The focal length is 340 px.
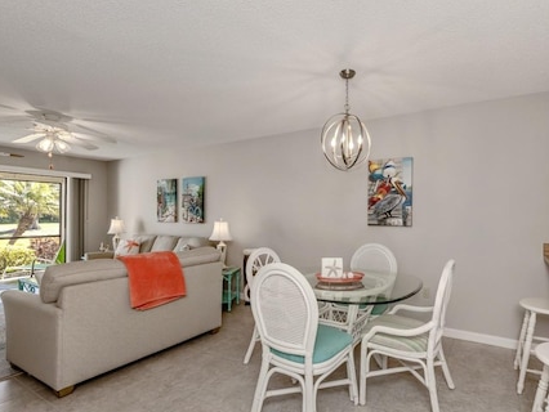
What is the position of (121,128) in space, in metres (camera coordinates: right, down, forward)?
(-1.93, -0.96, 4.45)

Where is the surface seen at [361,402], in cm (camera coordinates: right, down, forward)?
(57, 130, 209)

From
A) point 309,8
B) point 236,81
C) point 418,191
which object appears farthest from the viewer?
point 418,191

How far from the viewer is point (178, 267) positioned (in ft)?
9.65

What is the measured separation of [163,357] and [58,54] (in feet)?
8.09

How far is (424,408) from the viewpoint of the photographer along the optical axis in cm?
202

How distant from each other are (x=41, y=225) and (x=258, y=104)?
5235mm

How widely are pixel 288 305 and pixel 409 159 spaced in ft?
8.07

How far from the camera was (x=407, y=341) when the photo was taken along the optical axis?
196 cm

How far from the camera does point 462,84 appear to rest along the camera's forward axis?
287cm

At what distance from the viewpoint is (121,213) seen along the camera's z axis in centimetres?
669

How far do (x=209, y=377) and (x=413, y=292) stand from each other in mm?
1620

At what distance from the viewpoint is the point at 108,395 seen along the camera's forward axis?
7.30ft

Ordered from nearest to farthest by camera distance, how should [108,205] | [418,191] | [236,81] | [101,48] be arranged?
[101,48] < [236,81] < [418,191] < [108,205]

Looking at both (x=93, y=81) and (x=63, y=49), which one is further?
(x=93, y=81)

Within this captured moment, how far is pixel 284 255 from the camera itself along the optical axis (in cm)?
447

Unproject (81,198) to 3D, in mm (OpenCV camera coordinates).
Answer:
(-3694, -92, 6628)

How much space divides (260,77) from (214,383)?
2.41 meters

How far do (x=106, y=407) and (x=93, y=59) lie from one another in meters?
2.42

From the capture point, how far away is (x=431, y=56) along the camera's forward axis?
2410mm

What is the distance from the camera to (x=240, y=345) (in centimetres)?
310

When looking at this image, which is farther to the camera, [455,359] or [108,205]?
[108,205]

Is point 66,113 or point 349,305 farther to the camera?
point 66,113
